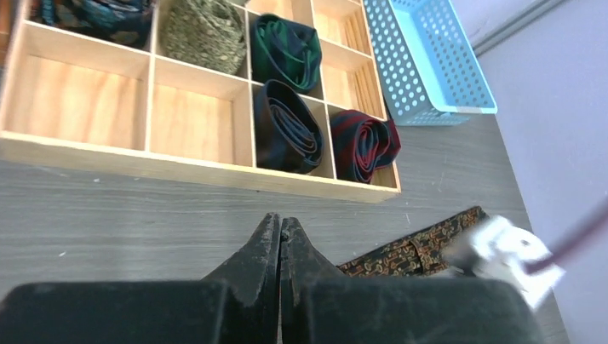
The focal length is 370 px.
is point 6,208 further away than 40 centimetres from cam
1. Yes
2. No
2
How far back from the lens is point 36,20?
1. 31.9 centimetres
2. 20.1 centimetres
1
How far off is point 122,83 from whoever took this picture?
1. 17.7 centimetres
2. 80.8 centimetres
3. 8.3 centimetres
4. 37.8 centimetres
4
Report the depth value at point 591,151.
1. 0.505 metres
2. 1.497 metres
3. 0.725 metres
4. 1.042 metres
3
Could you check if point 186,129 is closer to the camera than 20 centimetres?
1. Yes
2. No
2
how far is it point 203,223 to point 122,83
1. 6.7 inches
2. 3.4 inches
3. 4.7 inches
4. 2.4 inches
1
